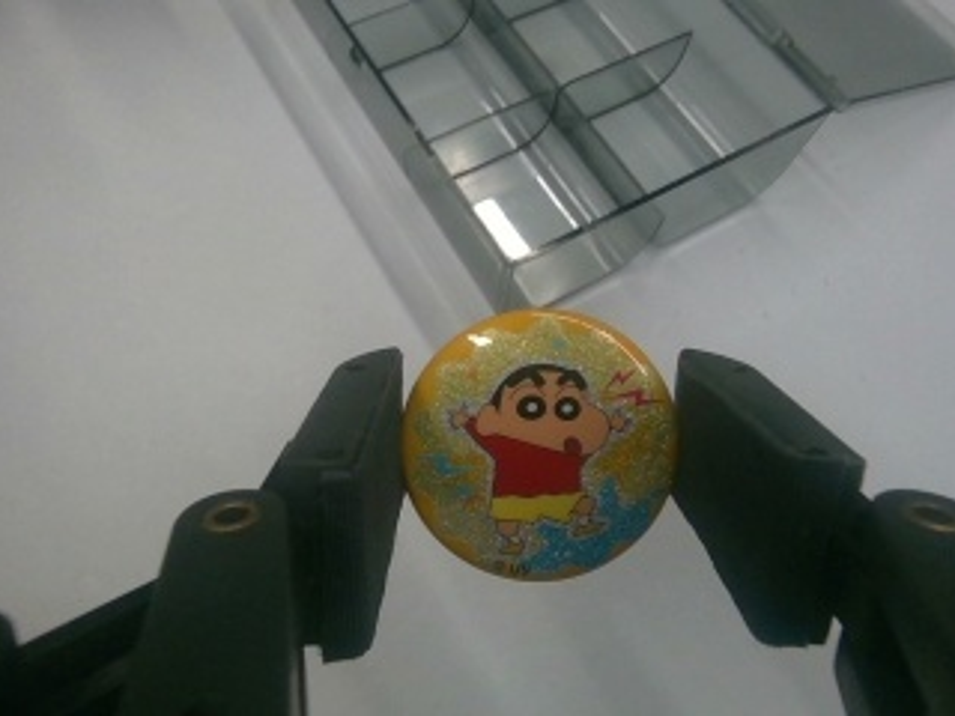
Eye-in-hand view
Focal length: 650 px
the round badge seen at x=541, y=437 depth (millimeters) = 84
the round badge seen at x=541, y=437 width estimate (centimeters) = 4
